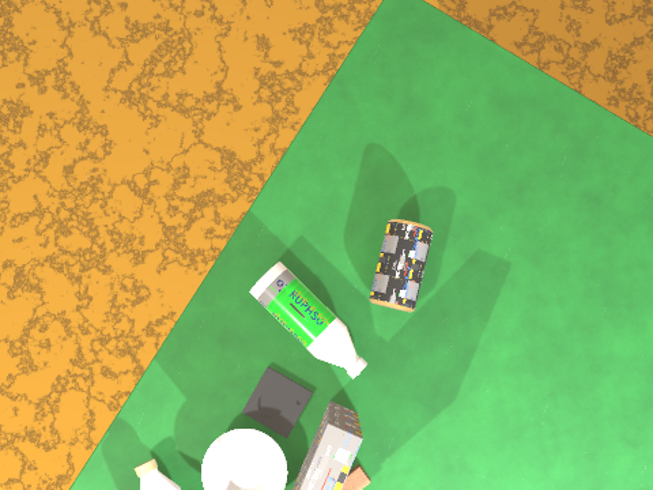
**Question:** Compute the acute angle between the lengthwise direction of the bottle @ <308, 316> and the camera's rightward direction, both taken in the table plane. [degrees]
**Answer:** 44°

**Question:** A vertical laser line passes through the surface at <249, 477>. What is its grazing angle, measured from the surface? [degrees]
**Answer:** 90°

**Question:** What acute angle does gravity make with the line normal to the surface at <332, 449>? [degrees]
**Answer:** 0°

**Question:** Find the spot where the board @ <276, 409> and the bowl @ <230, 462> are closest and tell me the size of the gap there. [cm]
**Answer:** 2.0 centimetres

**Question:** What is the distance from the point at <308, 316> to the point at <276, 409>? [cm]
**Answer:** 15.2 centimetres

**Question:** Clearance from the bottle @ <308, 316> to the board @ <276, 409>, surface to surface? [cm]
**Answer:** 4.9 centimetres

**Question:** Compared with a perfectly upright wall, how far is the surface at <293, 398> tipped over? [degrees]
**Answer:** 88°

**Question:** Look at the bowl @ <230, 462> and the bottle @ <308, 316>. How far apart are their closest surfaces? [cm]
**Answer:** 12.6 centimetres

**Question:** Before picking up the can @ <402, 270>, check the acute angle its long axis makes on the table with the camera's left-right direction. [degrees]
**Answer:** 76°

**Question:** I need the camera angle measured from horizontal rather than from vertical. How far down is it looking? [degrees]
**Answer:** 85°

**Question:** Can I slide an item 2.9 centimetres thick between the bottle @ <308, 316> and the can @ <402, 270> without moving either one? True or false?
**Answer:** true

